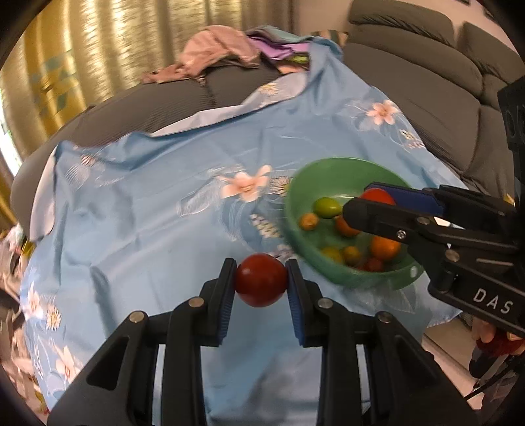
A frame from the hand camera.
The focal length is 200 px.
[INFO] the red cherry tomato near [261, 278] width estimate: 30 mm.
[INFO] the red cherry tomato near [261, 278] camera distance: 101 mm.
[INFO] distance from camera to the green bowl: 312 mm.
